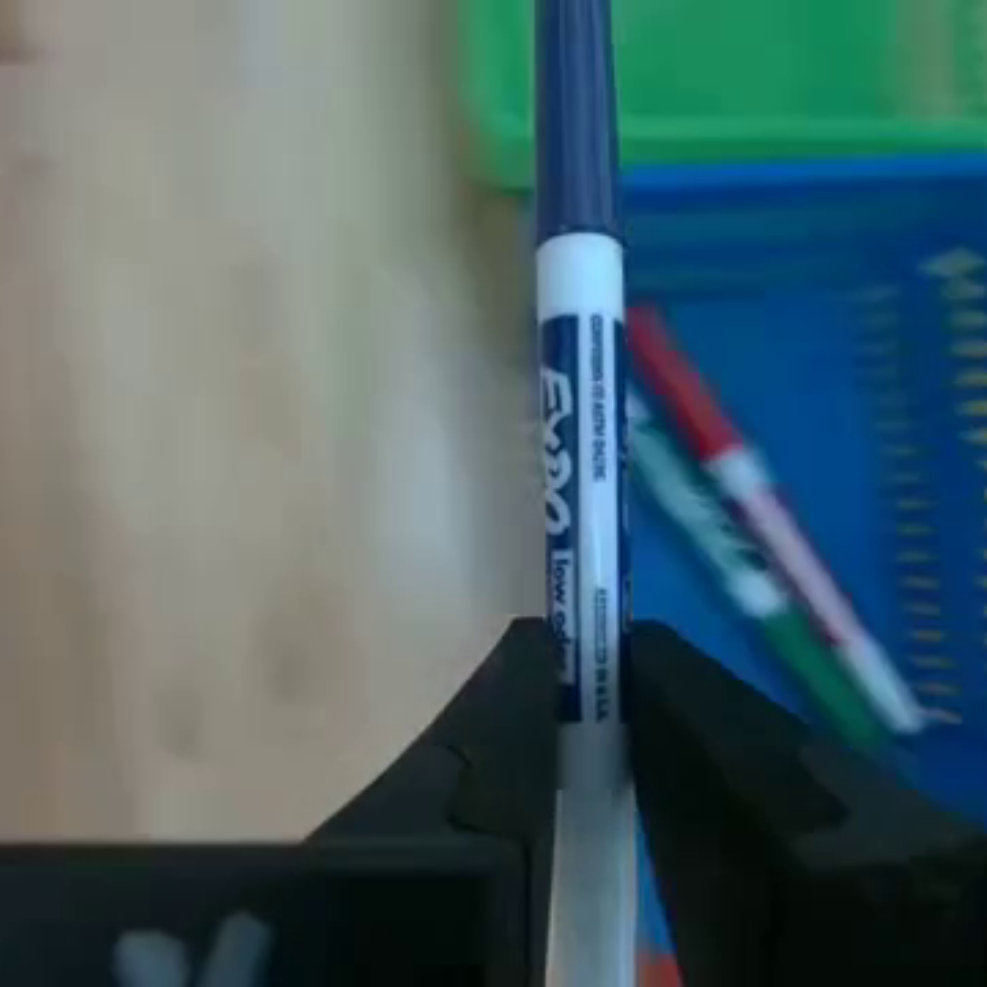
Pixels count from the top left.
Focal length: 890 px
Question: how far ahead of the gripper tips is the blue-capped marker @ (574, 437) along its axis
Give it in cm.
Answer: It's 0.6cm.

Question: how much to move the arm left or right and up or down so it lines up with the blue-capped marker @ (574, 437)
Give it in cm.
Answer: Move the gripper 0.2cm left and 2.5cm up.

